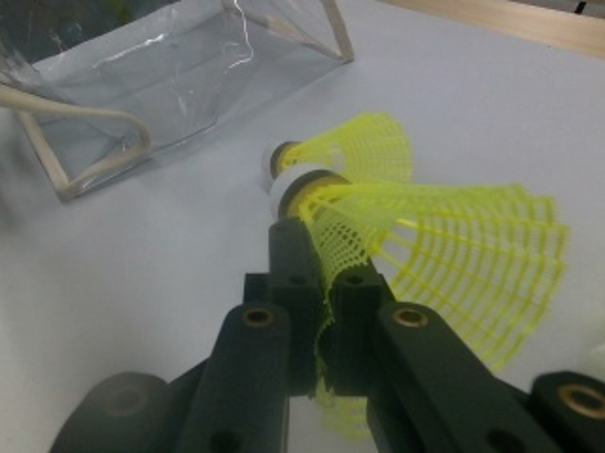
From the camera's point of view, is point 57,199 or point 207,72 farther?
point 207,72

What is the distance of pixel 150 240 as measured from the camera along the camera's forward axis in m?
0.230

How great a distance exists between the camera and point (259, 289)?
87mm

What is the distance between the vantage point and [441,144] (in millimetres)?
254

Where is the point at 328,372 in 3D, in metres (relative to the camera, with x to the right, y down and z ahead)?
(0.005, 0.029, 0.083)

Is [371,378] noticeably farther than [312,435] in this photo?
No

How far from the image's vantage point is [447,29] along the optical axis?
1.148 ft

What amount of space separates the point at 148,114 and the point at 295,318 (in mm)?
294

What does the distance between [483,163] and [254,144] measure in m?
0.142

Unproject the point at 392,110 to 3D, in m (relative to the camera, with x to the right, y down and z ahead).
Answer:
(0.061, -0.079, 0.285)

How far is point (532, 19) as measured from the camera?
38.6cm

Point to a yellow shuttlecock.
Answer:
(441,248)

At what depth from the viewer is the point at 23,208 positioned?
10.38 inches

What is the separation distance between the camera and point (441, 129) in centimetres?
26.4

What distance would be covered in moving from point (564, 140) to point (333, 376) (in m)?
0.229

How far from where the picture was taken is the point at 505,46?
1.046 ft

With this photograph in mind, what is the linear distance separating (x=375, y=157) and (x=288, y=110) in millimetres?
112

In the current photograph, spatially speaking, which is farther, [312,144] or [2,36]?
[2,36]
